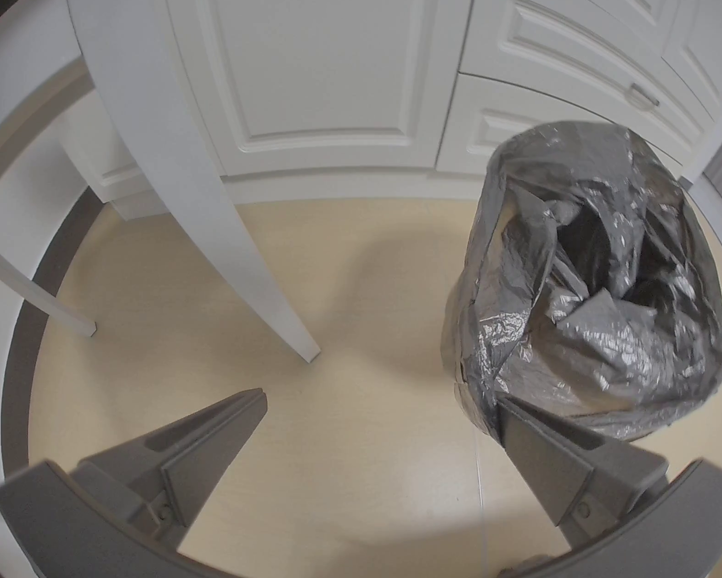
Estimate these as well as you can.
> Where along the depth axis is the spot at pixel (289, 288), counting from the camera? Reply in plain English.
Measured from the camera, the spot at pixel (289, 288) is 0.386 meters away.
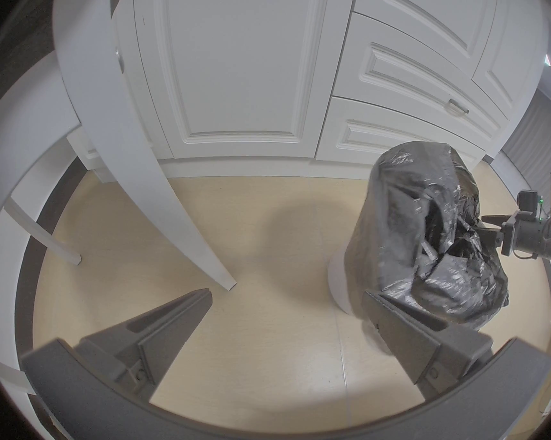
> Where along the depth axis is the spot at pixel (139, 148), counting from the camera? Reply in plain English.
Measured from the camera, the spot at pixel (139, 148) is 0.072 meters away.
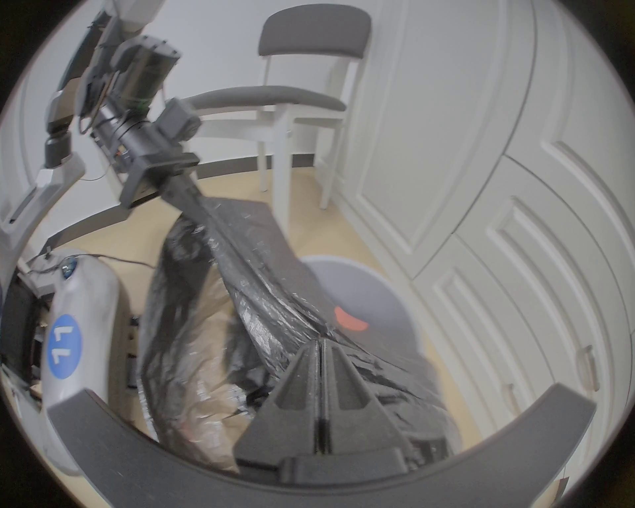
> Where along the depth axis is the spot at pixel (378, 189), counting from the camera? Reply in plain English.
Measured from the camera, the spot at pixel (378, 189) is 0.493 meters away.
